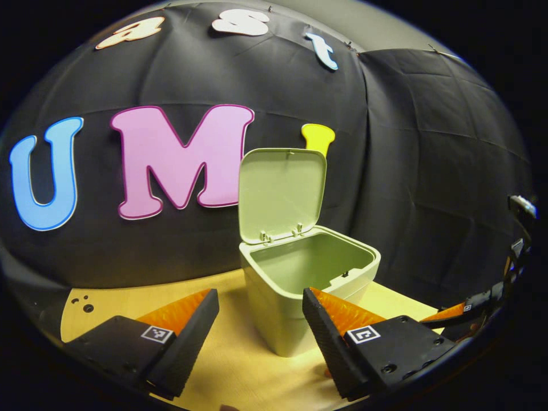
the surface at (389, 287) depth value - 28.9 inches.
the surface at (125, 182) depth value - 12.3 inches.
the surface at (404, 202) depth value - 27.5 inches.
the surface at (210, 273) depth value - 21.4 inches.
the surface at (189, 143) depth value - 14.9 inches.
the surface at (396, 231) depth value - 28.9 inches.
